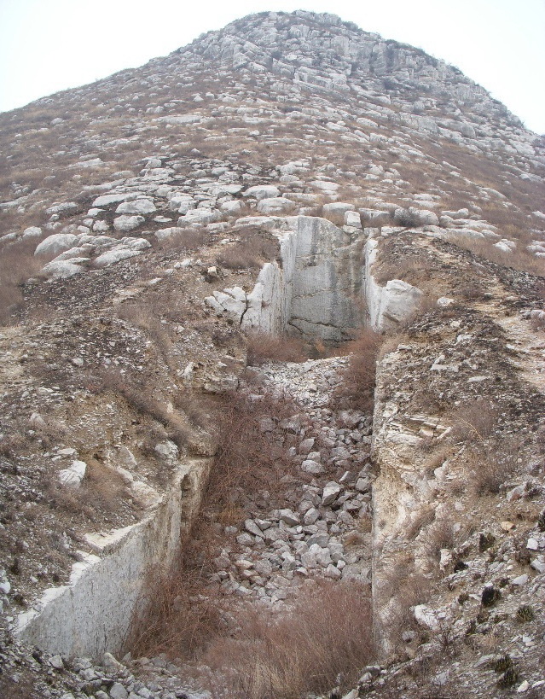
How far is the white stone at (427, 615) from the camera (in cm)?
398.3
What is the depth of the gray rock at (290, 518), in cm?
717.6
